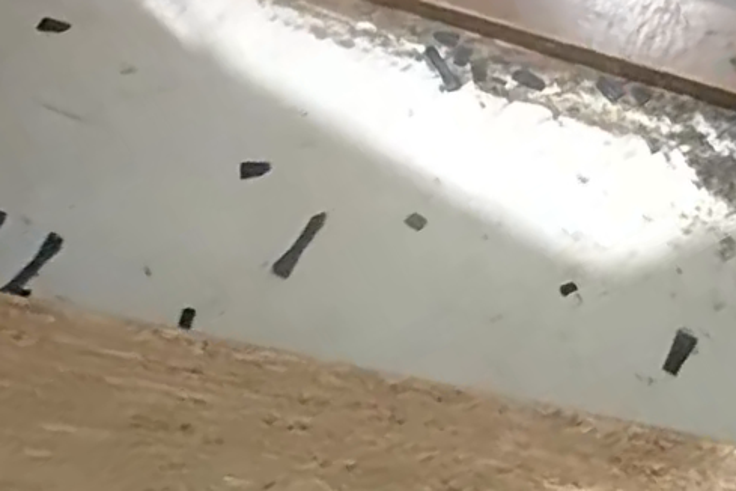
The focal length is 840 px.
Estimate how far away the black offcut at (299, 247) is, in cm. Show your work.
Edge pixels: (321, 212), (278, 276)
Real span ≈ 4.7 cm
Apparent span = √((321 − 278)² + (276 − 212)²) = 77 px
Distance = focal length × real span ÷ apparent span = 840 × 4.7 ÷ 77 = 51.3 cm
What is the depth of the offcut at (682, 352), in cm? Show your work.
Edge pixels: (689, 332), (668, 373)
Real span ≈ 2.6 cm
Apparent span = √((689 − 668)² + (373 − 332)²) = 46 px
Distance = focal length × real span ÷ apparent span = 840 × 2.6 ÷ 46 = 47.5 cm
